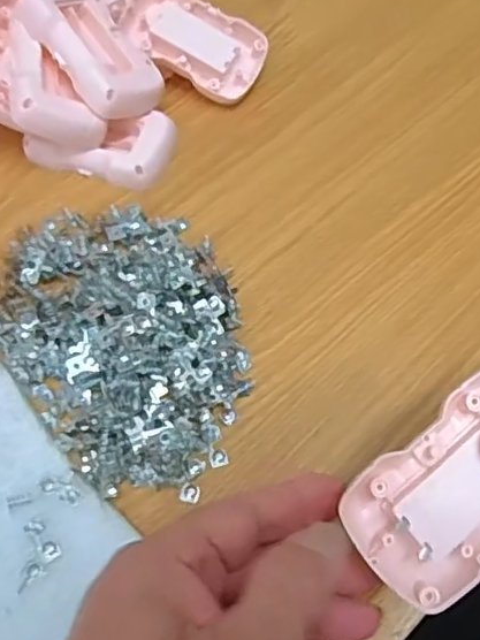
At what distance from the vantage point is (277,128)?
43.2cm

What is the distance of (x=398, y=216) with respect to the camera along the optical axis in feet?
1.309

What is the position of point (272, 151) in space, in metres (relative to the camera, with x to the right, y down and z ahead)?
(0.020, -0.106, 0.426)

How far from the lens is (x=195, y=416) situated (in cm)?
34.1

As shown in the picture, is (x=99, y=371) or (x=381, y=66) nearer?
(x=99, y=371)

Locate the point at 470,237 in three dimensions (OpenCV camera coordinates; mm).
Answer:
(136, -49, 391)

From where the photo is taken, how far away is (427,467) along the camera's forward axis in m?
0.249

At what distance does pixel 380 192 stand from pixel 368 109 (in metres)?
0.065

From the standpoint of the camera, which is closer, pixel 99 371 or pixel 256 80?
pixel 99 371

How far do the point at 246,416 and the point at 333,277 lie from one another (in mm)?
95

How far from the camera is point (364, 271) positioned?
38.2 cm

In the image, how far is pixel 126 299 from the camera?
13.95 inches

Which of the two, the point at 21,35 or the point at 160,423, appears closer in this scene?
the point at 160,423

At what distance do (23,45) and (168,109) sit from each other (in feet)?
0.295

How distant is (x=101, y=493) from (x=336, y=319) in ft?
0.494

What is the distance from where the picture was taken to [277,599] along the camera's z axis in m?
0.191

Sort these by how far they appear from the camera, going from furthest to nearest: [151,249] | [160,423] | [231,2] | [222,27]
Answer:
[231,2]
[222,27]
[151,249]
[160,423]

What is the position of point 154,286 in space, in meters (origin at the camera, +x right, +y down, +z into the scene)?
(-0.045, -0.018, 0.364)

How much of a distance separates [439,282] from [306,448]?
0.400ft

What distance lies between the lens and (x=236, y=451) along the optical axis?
13.35 inches

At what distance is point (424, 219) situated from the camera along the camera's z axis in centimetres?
39.8

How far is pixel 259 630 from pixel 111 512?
15.5 centimetres

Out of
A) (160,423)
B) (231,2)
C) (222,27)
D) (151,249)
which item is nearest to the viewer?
(160,423)
